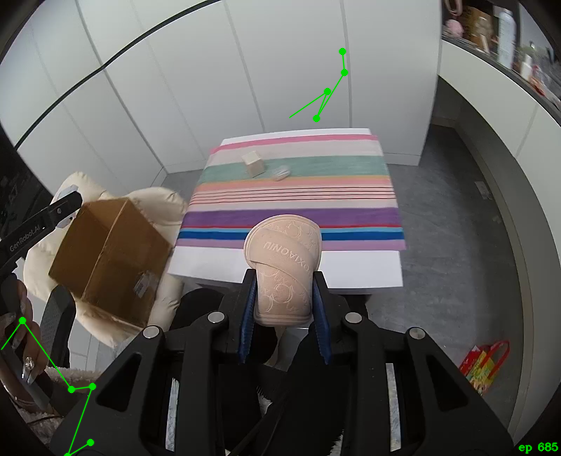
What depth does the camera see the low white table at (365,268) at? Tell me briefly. About 404mm.
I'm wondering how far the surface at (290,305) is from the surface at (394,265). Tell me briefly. Roughly 373mm.
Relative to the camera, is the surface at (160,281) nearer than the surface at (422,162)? Yes
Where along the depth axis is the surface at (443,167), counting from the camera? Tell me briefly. Somewhere near 1051mm.
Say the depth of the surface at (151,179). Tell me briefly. I'd say 1374mm.
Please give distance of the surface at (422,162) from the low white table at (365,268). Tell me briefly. About 1107mm apart.
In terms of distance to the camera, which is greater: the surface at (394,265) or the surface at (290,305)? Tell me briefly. The surface at (394,265) is the farther one.
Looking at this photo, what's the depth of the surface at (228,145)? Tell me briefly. 744mm, roughly.
